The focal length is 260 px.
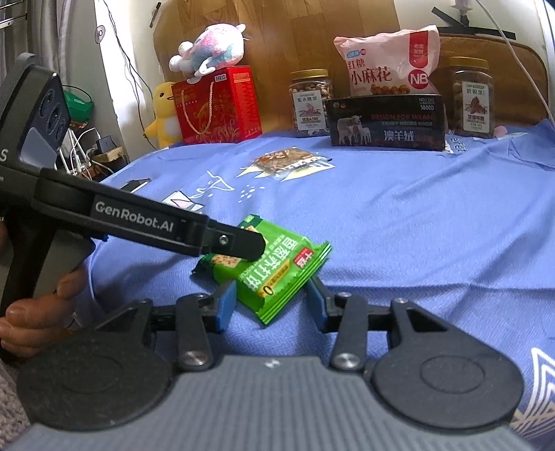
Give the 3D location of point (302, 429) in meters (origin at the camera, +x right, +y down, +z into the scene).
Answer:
(0.005, 0.036, 0.034)

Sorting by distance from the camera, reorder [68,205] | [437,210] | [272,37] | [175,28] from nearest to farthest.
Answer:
[68,205], [437,210], [272,37], [175,28]

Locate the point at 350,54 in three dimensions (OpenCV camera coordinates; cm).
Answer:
(17.5, -36.9, 46.0)

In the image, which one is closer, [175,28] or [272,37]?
[272,37]

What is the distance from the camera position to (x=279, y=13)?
0.504 metres

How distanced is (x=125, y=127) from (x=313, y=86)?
2.327 ft

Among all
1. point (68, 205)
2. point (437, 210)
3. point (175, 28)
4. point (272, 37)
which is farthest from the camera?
point (175, 28)

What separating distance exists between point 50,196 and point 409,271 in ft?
0.648

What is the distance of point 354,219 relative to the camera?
0.216 m

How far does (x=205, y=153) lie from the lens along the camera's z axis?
54.9 centimetres

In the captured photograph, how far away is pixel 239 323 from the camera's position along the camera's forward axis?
5.58 inches

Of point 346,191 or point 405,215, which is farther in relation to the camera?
point 346,191

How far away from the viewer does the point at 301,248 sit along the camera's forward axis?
0.159 m

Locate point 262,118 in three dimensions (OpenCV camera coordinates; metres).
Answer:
(-0.026, -0.296, 0.687)

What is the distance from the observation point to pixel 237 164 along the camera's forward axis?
16.44 inches

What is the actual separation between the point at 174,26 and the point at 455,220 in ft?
3.003

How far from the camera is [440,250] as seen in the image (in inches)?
6.10

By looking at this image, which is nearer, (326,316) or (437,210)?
(326,316)

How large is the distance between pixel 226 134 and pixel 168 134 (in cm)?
22.1

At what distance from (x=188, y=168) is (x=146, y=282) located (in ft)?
1.059

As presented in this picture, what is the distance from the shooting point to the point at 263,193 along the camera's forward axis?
0.293 m

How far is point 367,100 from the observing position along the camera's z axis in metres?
0.365

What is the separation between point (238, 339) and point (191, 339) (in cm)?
7.9
